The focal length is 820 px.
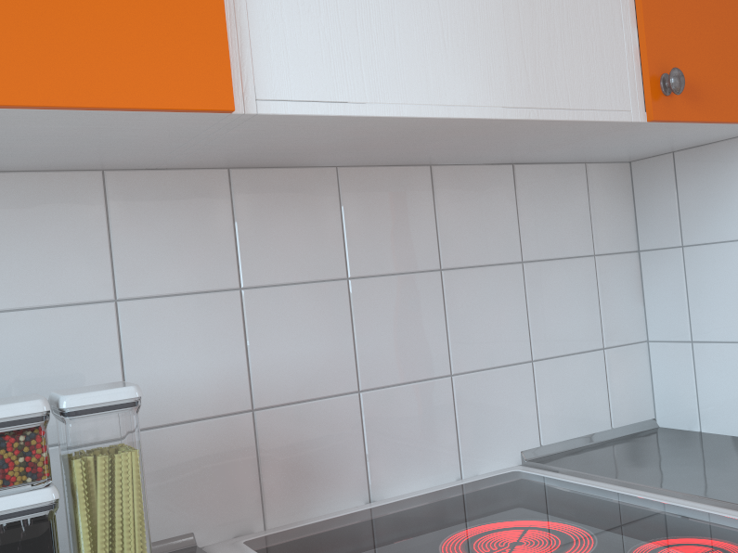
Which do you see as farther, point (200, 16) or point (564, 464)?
point (564, 464)

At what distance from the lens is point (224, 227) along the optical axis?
1249 millimetres

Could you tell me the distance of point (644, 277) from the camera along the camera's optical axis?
1679mm

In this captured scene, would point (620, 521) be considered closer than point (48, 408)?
No

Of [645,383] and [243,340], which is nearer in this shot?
[243,340]

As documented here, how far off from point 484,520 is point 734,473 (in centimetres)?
42

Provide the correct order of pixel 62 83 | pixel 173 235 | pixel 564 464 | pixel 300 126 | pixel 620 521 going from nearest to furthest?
pixel 62 83 → pixel 300 126 → pixel 620 521 → pixel 173 235 → pixel 564 464

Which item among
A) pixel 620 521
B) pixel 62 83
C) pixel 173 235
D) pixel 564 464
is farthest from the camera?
pixel 564 464

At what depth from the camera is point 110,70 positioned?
820mm

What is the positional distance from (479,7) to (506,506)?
0.71 metres

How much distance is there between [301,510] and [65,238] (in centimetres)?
54

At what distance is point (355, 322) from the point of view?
4.43 feet

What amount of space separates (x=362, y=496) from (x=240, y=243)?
1.50 ft

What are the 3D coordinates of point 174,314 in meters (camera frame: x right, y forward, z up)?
(-0.28, 1.20, -0.05)

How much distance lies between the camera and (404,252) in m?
1.41

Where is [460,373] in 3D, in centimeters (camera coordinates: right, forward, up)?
(16, 145, -17)

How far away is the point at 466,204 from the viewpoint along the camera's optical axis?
1478 mm

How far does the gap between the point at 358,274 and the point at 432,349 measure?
0.19 m

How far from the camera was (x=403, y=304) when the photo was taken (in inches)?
55.1

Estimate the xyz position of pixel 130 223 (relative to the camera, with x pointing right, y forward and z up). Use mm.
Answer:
(-340, 1179, 76)

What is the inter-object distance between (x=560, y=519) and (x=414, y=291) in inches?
17.9

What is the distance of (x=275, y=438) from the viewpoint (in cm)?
127

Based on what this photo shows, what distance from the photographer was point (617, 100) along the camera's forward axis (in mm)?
1192
